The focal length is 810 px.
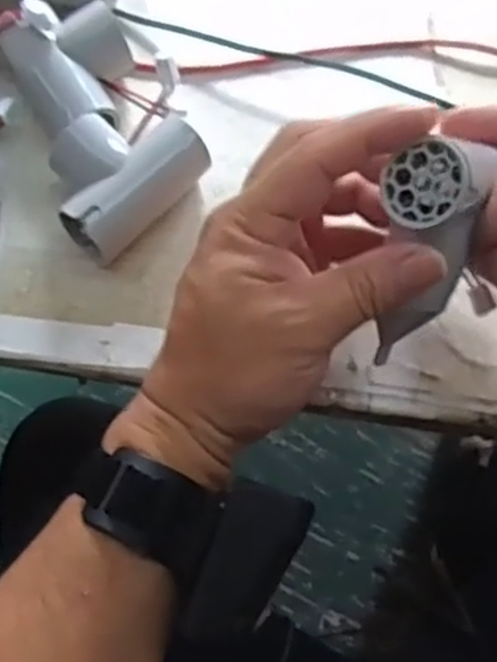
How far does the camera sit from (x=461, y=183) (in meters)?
0.315

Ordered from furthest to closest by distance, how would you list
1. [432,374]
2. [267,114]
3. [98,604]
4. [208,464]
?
[267,114] > [432,374] > [208,464] > [98,604]

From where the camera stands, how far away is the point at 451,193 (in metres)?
0.316

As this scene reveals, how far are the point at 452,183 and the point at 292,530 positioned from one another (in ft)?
0.477

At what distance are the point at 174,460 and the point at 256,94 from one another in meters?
0.218

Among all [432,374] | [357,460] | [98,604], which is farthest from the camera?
[357,460]

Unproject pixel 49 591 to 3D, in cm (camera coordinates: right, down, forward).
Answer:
(-7.7, 10.1, 30.0)

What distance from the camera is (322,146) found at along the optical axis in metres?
0.319

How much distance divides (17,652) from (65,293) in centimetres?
18.1

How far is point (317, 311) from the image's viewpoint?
1.031 ft

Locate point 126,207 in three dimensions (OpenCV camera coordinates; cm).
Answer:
(-5.8, -5.8, 38.9)

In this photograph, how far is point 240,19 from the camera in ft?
1.541

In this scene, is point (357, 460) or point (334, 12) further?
point (357, 460)

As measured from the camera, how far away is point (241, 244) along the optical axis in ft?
1.054

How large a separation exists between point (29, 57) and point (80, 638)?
0.949ft

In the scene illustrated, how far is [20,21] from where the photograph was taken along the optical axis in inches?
16.48

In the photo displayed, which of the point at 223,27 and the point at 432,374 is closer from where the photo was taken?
the point at 432,374

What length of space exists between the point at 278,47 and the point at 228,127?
0.056 meters

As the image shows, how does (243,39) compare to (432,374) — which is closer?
(432,374)

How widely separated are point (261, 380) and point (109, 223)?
0.119 meters

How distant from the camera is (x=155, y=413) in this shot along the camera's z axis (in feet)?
1.079

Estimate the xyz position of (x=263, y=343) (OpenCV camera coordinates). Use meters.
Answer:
(0.005, 0.005, 0.314)

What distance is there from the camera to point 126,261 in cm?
41.2
